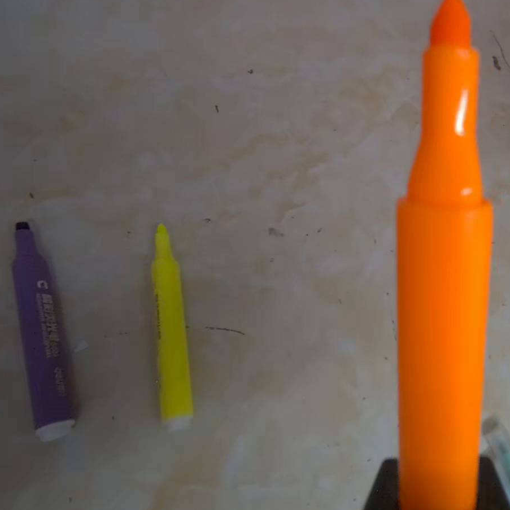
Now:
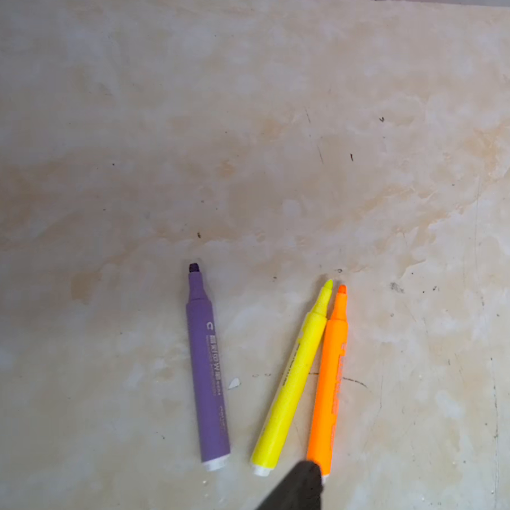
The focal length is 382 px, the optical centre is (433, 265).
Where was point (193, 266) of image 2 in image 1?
[20, 225]
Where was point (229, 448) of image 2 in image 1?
[75, 415]
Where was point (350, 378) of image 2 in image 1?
[224, 328]
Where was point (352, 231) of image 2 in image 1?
[221, 181]
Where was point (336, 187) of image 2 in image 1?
[200, 139]
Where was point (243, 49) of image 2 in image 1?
[83, 8]
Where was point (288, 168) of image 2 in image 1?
[142, 122]
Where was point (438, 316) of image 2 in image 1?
[325, 257]
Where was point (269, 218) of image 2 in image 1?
[120, 173]
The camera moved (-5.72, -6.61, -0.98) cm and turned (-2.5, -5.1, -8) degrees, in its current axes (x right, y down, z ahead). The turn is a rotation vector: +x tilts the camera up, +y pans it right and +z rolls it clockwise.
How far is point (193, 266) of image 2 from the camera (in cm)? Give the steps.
Same point in image 1: (20, 225)
Lens distortion: small
Without the rotation = (20, 225) rotated by (2.5, 5.1, 8) degrees = (94, 162)
Disparity in y = 162 - 266 = -104 px
Pixels from centre = 162 - 265 = -103 px
Depth = (focal length * move down - pixels from centre * move ahead) / disparity = (382 * (-6.61) - (-103) * (-0.98)) / (-104) = (-2525.02 - 100.94) / (-104) = -2625.96 / (-104) = 25.2 cm
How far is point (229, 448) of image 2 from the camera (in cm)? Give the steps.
Same point in image 1: (75, 415)
Lens distortion: small, but non-square pixels can throw off triangulation
Depth by eye: about 23.2 cm
